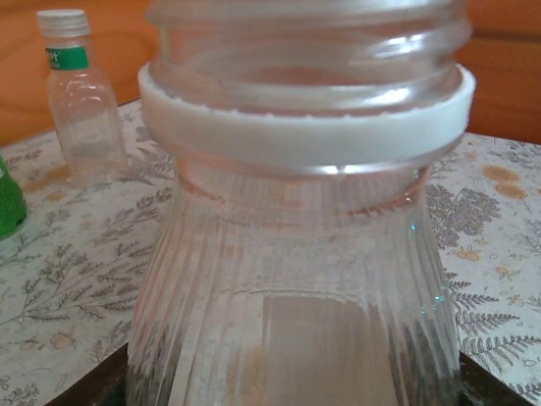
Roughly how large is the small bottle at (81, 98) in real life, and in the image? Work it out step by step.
Physical size ~ 16.1 cm
Endpoints: (59, 9), (102, 181)
Size in the image = sqrt((102 - 59)**2 + (181 - 9)**2) = 177 px
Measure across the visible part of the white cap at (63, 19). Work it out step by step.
Physical size ~ 2.3 cm
Endpoints: (63, 9), (63, 37)
Size in the image = 37 - 9 = 28 px
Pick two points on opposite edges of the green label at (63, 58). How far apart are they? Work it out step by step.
Physical size ~ 3.3 cm
Endpoints: (48, 59), (87, 58)
Size in the image = sqrt((87 - 48)**2 + (59 - 58)**2) = 39 px
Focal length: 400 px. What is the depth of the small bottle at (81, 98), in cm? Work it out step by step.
Distance from the camera = focal length * physical size / size in the image = 400 * 16.1 / 177 = 36.4 cm
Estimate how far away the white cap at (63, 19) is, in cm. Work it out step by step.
Distance from the camera = focal length * physical size / size in the image = 400 * 2.3 / 28 = 32.9 cm
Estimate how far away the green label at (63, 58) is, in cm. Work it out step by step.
Distance from the camera = focal length * physical size / size in the image = 400 * 3.3 / 39 = 33.8 cm
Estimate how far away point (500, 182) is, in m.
0.43
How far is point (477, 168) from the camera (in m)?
0.46
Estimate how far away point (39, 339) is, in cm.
24.4
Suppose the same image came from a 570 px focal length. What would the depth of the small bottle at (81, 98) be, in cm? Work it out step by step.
Distance from the camera = focal length * physical size / size in the image = 570 * 16.1 / 177 = 51.8 cm
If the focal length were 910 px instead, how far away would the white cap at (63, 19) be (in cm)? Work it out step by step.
Distance from the camera = focal length * physical size / size in the image = 910 * 2.3 / 28 = 74.8 cm
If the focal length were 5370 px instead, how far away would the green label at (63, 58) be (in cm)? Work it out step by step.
Distance from the camera = focal length * physical size / size in the image = 5370 * 3.3 / 39 = 454.4 cm
